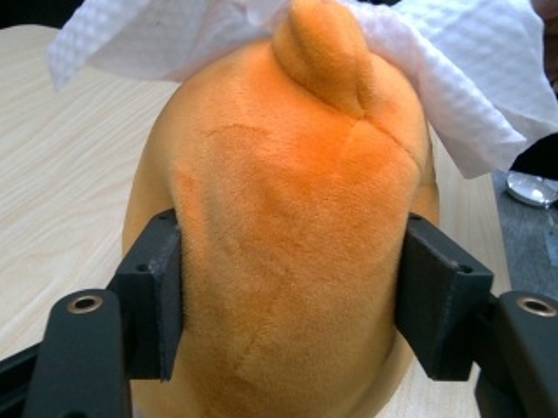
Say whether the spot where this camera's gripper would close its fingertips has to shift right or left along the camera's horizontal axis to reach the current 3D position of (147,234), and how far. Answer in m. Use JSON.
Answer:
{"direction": "left", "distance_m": 0.029}

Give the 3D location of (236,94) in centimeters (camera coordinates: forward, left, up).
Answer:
(8.5, 1.0, 2.6)

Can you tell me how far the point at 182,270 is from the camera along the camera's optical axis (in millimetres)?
81

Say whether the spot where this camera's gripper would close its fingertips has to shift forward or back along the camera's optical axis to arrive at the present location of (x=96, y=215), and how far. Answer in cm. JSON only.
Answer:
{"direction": "forward", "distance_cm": 11.3}

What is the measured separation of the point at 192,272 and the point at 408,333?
49mm

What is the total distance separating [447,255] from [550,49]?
14.4cm

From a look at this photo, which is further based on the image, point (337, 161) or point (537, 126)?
point (537, 126)

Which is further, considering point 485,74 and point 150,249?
point 485,74

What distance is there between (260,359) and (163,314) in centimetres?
2.2

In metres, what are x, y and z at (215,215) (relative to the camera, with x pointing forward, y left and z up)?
(0.080, 0.014, -0.001)

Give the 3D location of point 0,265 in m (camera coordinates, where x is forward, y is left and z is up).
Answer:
(0.189, 0.148, -0.030)

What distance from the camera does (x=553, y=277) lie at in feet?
4.10

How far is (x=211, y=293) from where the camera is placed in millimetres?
78

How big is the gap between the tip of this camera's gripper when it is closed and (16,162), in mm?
242

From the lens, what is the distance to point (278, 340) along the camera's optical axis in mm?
76

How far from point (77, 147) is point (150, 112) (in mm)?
78

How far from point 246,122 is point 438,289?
0.05 metres

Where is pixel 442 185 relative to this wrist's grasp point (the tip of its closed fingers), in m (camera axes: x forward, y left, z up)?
(0.184, -0.122, 0.025)

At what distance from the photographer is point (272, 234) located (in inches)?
3.02

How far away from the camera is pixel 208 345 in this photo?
0.08 meters

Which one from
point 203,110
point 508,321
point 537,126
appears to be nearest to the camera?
point 508,321

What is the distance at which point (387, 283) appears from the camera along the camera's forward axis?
0.275ft

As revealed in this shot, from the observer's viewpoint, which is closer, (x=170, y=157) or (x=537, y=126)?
(x=170, y=157)

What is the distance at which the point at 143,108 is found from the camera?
1.112 ft

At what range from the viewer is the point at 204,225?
0.263 feet

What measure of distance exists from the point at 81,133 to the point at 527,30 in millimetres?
299

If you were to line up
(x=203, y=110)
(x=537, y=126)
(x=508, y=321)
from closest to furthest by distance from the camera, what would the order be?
1. (x=508, y=321)
2. (x=203, y=110)
3. (x=537, y=126)
